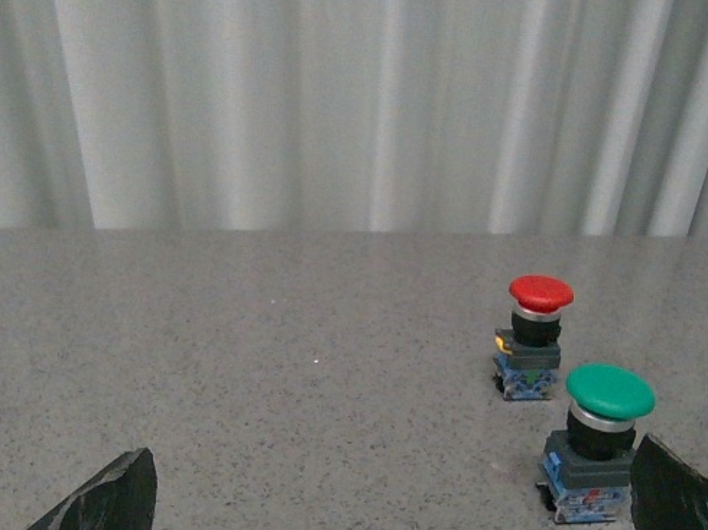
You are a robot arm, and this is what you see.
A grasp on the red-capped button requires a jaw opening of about 38 millimetres.
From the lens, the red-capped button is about 350 millimetres away.
